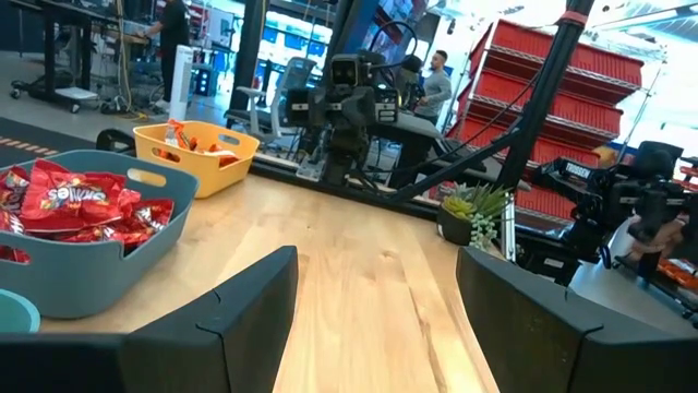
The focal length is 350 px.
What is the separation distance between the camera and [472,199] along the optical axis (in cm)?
71.0

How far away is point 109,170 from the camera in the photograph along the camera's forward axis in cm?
42.2

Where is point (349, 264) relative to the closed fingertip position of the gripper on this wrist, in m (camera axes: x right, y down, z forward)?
(-0.014, 0.070, 0.387)

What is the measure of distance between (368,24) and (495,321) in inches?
44.98

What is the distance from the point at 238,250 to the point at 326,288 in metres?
0.12

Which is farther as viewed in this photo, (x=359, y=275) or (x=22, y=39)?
(x=22, y=39)

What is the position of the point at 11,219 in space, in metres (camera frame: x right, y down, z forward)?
(-0.268, 0.015, 0.275)

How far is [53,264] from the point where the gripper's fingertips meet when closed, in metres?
0.26

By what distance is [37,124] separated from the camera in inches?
116.01

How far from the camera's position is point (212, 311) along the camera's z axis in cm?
6.4

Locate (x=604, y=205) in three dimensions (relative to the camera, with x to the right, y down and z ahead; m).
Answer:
(0.569, 0.011, 0.788)

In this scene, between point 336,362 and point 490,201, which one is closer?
point 336,362

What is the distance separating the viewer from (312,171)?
2.566 ft

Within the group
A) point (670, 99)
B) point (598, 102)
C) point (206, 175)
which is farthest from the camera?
point (670, 99)

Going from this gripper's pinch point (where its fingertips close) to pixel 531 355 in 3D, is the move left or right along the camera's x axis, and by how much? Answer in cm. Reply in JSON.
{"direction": "right", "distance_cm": 2.6}

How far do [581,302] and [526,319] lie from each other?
0.035 ft

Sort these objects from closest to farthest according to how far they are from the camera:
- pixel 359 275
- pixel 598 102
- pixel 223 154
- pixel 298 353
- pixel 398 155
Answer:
pixel 298 353 → pixel 359 275 → pixel 223 154 → pixel 398 155 → pixel 598 102

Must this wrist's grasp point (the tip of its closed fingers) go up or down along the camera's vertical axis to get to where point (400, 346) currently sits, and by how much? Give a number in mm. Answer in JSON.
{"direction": "down", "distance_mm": 131}

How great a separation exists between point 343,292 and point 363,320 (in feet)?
0.17

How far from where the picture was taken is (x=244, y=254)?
0.45m

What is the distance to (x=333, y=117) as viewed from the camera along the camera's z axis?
58.7cm

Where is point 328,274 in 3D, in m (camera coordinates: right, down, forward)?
(-0.030, 0.095, 0.456)

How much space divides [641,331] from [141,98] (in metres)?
4.73

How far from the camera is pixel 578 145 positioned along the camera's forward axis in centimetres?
266.0

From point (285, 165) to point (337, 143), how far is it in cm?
14.6

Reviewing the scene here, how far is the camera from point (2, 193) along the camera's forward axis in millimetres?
306

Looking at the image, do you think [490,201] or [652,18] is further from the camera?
[652,18]
